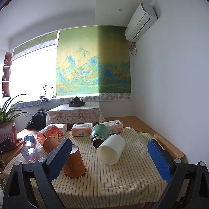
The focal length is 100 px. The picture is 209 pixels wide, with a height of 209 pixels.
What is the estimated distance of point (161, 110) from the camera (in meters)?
1.052

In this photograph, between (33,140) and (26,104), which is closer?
(33,140)

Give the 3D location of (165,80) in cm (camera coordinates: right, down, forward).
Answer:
(67.3, -27.2, 92.5)

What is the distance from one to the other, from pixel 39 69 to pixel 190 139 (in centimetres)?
343.2

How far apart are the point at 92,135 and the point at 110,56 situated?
1.759 metres

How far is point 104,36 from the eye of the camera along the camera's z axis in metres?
1.678

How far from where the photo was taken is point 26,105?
1800 millimetres

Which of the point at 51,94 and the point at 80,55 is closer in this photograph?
the point at 80,55

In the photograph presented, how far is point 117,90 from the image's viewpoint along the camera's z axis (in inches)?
74.46

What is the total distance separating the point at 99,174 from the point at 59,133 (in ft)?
0.929

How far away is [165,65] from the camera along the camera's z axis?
88.5cm

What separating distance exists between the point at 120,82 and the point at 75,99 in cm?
92.1

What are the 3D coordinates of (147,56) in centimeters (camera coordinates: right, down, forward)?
(63.2, -74.2, 126.8)

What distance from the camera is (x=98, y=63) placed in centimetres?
178.5

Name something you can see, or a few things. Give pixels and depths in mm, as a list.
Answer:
- striped tablecloth (108,181): 205 mm
- green flask (98,134): 368 mm
- white cup (111,148): 266 mm
- orange paper cup (74,162): 217 mm

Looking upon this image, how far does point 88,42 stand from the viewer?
1.689 metres

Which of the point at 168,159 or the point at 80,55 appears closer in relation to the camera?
the point at 168,159

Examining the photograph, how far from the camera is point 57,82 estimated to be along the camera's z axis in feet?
5.909
